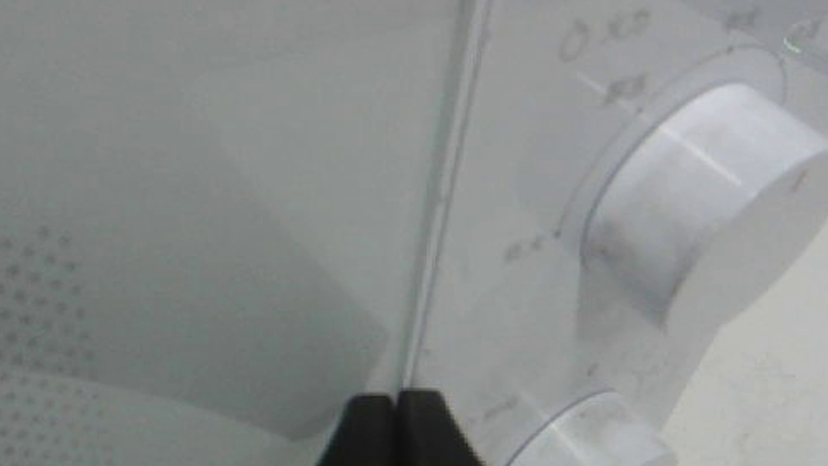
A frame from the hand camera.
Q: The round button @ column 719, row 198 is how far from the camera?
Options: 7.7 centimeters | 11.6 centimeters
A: 11.6 centimeters
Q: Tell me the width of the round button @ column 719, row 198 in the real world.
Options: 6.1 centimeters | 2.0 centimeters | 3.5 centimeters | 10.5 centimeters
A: 3.5 centimeters
